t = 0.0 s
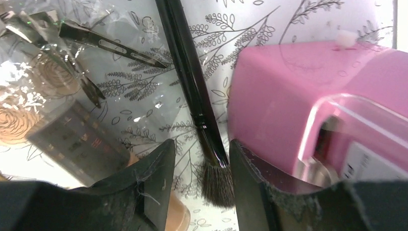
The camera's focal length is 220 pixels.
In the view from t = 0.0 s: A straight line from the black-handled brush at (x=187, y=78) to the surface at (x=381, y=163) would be 97 mm long.
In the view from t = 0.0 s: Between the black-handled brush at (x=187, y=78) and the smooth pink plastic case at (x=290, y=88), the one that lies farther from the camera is the black-handled brush.
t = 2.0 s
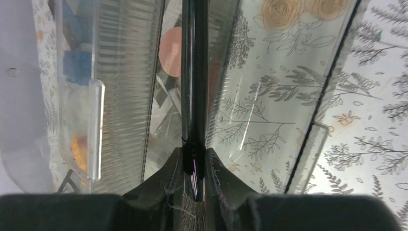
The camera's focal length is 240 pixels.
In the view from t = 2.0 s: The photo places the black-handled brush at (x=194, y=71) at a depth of 127 mm.
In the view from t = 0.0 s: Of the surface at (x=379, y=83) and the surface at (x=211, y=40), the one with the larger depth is the surface at (x=211, y=40).
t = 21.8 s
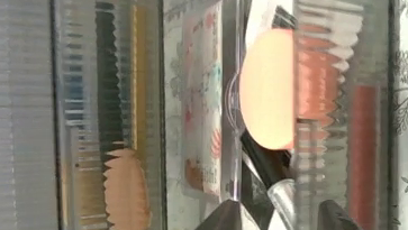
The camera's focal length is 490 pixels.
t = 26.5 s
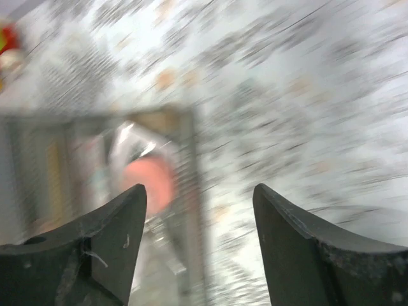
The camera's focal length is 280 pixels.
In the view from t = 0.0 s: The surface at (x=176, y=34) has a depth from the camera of 118 mm.
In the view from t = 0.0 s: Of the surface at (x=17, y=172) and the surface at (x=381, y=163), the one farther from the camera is the surface at (x=17, y=172).
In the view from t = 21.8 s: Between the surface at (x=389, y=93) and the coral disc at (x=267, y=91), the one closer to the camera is the surface at (x=389, y=93).
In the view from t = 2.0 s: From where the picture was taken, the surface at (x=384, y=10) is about 182 mm away.
